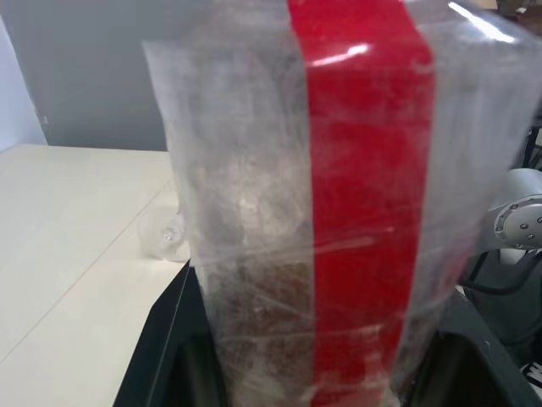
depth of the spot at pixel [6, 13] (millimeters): 631
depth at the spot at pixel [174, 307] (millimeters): 64
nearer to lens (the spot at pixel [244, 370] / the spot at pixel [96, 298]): spot at pixel [244, 370]
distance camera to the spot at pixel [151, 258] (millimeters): 381
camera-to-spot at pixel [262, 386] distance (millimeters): 63
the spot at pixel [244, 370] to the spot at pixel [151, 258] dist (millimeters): 346
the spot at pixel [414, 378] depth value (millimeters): 66
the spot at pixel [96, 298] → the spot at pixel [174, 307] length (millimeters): 314
